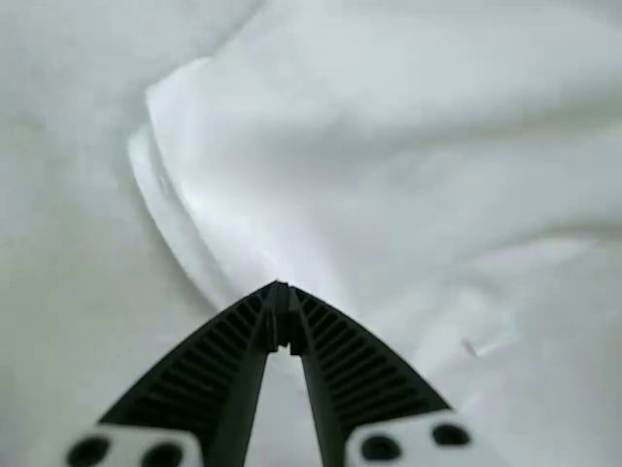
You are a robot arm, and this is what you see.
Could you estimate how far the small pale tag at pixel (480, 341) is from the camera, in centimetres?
Approx. 15.5 centimetres
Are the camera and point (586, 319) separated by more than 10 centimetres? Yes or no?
Yes
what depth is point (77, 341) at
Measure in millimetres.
Approx. 175 millimetres
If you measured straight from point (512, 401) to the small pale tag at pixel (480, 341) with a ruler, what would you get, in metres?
Approx. 0.026 metres
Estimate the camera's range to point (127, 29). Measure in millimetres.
Approx. 146 millimetres
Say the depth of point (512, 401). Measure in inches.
Approx. 6.2 inches
